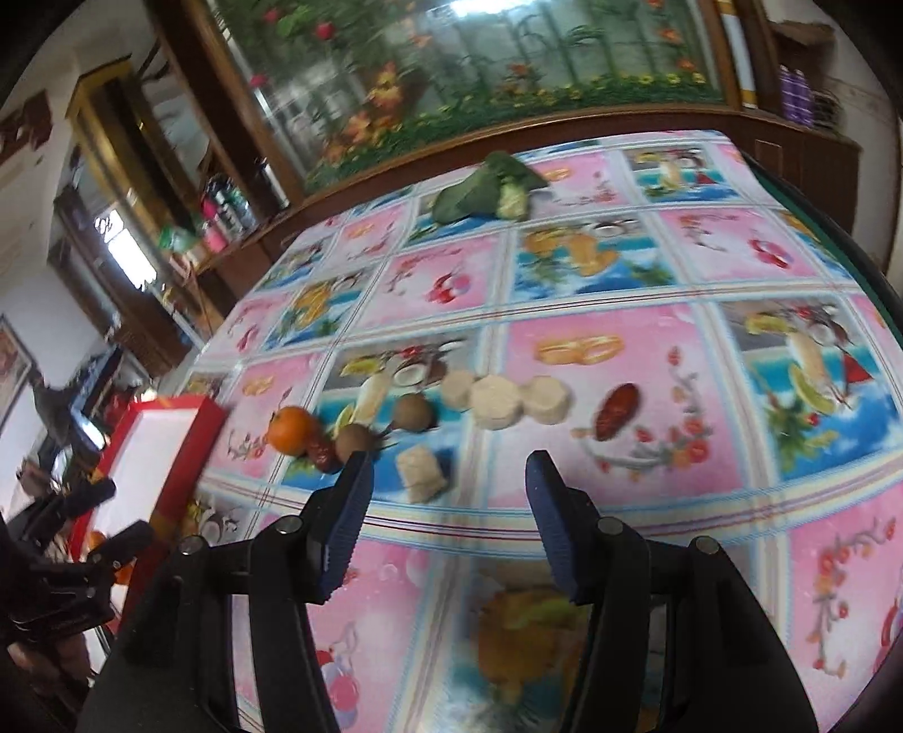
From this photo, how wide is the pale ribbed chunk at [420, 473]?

About 0.8 inches.

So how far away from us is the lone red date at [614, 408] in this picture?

About 5.9 inches.

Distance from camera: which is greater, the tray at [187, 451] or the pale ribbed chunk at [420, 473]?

The tray.

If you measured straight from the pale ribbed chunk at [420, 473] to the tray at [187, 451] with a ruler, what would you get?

About 9.5 inches.

